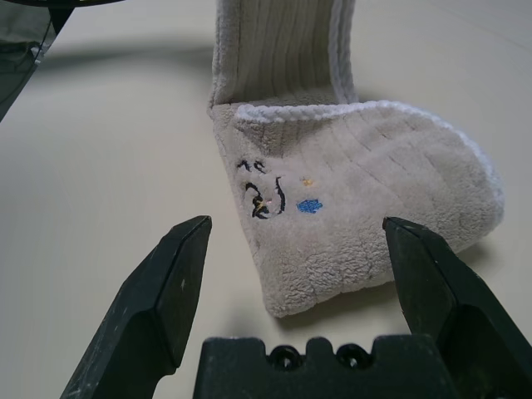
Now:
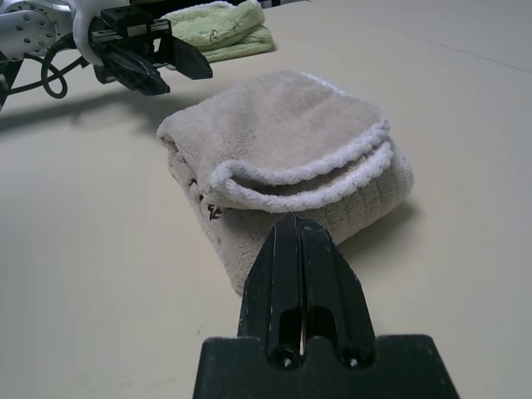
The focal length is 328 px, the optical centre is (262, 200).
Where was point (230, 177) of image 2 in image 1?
moved
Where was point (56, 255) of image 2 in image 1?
[75, 217]
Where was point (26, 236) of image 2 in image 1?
[48, 188]
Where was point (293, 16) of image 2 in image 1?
out of view
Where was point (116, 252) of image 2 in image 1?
[139, 228]
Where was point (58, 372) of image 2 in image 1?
[51, 359]
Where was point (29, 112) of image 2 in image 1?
[78, 51]
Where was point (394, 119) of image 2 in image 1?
[476, 135]
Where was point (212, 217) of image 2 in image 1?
[255, 214]
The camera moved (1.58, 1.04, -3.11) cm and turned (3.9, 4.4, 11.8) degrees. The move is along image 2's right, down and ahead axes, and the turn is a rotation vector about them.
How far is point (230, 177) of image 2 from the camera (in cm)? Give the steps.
In image 1: it moved, so can't triangulate
Depth by eye ≈ 15.0 cm
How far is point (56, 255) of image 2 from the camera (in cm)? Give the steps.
In image 1: (75, 217)
Lens distortion: small
Corrected for the turn = (75, 217) rotated by (-3.9, -4.4, -11.8) degrees = (48, 284)
Disparity in y = 284 − 255 = 29 px
Pixels from centre = 284 − 200 = 84 px
Depth = (focal length × move down − pixels from centre × move ahead) ÷ disparity = (328 × 1.04 − 84 × (-3.11)) ÷ 29 = (341.12 − (-261.24)) ÷ 29 = 602.36 ÷ 29 = 20.8 cm
